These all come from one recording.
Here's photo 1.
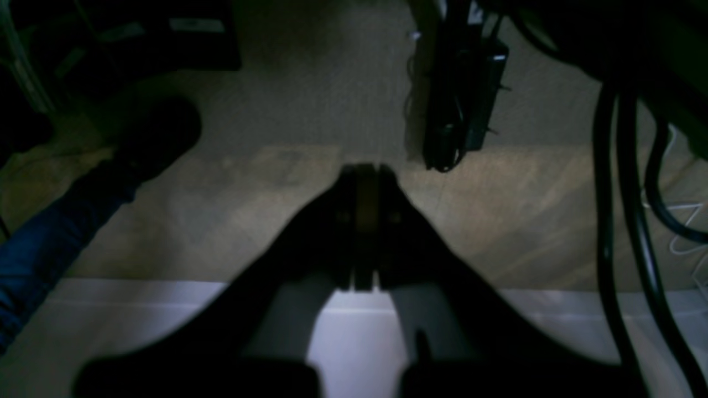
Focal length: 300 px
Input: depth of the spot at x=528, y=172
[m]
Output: Around 0.673 m.
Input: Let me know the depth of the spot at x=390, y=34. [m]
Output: Around 0.490 m.
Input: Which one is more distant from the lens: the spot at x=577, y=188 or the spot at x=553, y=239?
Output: The spot at x=553, y=239.
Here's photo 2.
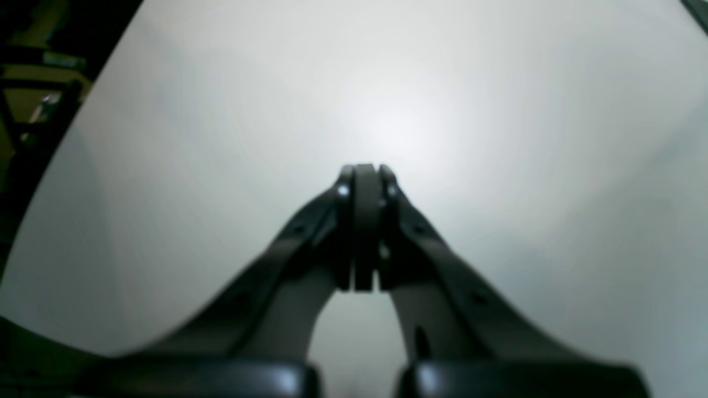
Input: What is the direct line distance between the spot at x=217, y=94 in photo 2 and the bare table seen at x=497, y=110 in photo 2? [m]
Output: Around 0.265 m.
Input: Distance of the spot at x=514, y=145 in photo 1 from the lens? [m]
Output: Around 0.628 m.
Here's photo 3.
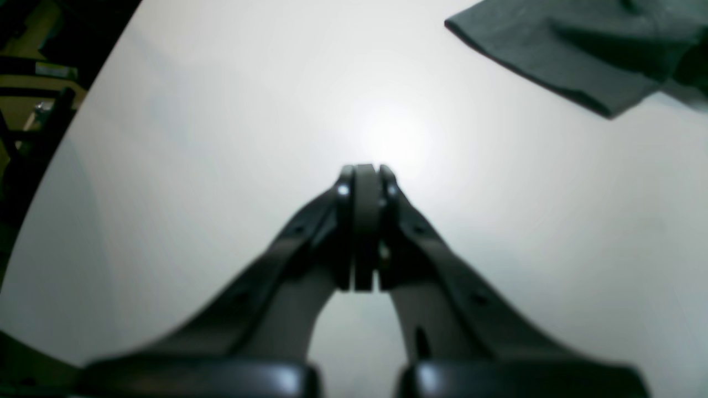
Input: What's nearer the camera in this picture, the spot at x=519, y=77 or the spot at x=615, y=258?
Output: The spot at x=615, y=258.
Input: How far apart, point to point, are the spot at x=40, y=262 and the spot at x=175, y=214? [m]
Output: Around 0.132 m.
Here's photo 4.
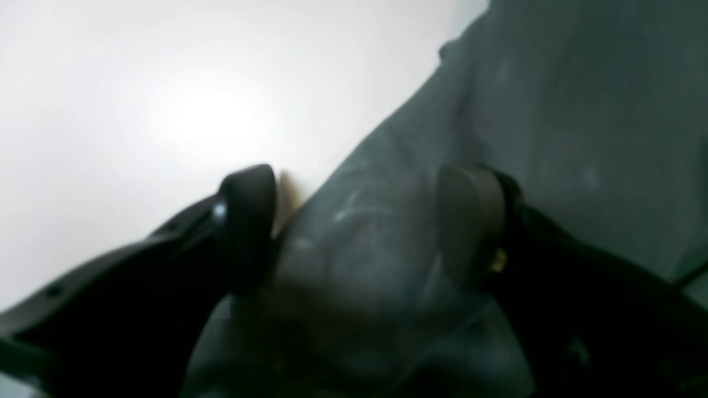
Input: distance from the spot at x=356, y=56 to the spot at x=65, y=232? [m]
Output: Around 0.128 m.
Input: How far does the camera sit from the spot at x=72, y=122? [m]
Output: Around 0.106 m.
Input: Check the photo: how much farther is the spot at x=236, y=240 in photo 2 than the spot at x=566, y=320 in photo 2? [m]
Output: Around 0.059 m.
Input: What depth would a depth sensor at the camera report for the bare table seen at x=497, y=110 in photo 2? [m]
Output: Around 0.243 m.
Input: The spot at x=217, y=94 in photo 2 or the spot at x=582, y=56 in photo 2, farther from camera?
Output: The spot at x=217, y=94 in photo 2.
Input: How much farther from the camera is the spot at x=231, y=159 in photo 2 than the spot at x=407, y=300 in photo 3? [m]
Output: 0.182 m.
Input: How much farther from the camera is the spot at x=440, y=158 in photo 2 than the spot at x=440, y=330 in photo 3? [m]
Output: 0.168 m.
